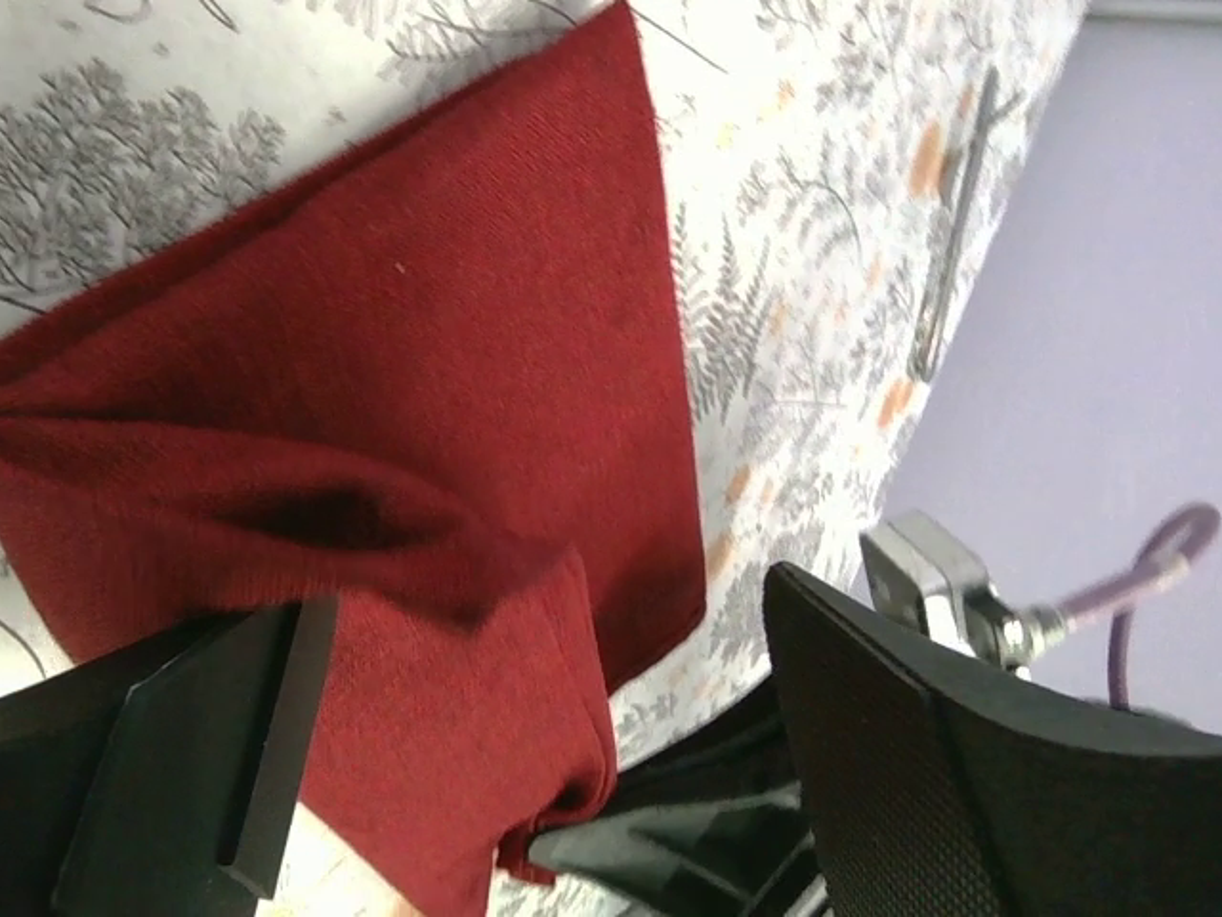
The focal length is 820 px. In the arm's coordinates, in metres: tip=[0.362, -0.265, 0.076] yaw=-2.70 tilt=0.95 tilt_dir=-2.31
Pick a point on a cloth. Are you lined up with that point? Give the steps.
Cloth: pixel (356, 405)
Spot straight below the gripper: (322, 460)
Offset right in the image ≈ 0.003 m
Offset up in the image ≈ 0.015 m
Image right, in the arm's axes = (cos(yaw), sin(yaw)) = (cos(-2.70), sin(-2.70)) = (-0.904, -0.427)
Image up, in the arm's axes = (-sin(yaw), cos(yaw)) = (0.427, -0.904)
Move = offset right × image right + offset up × image up = 0.003 × (-0.904, -0.427) + 0.015 × (0.427, -0.904) = (0.004, -0.015) m
Target = tip + move = (0.362, -0.265) + (0.004, -0.015) = (0.366, -0.280) m
Distance to move = √(0.004² + (-0.015)²) = 0.016 m
Lined up (within 0.02 m)? 0.016 < 0.02, so yes
